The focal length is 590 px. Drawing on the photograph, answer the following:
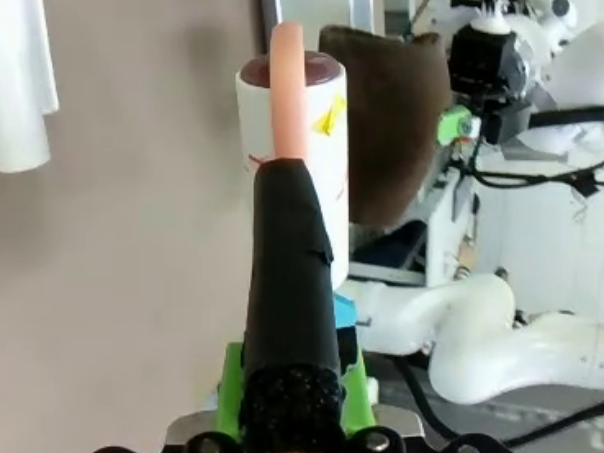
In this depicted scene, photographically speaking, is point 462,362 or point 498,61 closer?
point 498,61

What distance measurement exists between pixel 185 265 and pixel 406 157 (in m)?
0.210

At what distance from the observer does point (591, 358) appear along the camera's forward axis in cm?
81.9

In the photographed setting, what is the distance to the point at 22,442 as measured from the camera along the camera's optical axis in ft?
1.163

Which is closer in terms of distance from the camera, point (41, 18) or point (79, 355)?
point (41, 18)

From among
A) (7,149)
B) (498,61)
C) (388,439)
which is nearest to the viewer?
(388,439)

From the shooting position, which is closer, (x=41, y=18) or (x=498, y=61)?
(x=41, y=18)

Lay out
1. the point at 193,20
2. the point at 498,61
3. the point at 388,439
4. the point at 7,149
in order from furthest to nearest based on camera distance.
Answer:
the point at 498,61
the point at 193,20
the point at 7,149
the point at 388,439

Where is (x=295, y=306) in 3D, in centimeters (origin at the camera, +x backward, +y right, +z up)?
(-12.1, -0.1, -1.6)

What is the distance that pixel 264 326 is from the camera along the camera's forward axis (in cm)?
11.7

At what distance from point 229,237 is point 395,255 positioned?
1.859m

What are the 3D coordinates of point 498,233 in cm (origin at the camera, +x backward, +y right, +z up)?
(-381.2, 130.4, -5.5)

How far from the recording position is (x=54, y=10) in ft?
1.088

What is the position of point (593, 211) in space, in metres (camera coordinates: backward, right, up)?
(-3.452, 1.839, 0.068)

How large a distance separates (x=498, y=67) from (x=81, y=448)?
18.83 inches

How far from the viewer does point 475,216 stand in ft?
9.564

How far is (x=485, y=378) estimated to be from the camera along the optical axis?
2.773ft

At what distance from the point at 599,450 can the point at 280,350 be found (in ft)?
12.370

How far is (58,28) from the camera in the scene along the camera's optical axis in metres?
0.337

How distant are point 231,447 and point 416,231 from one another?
2429 mm

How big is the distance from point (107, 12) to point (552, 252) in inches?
149.40

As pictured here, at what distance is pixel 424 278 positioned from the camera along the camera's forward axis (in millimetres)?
2194

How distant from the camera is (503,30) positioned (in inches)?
20.68
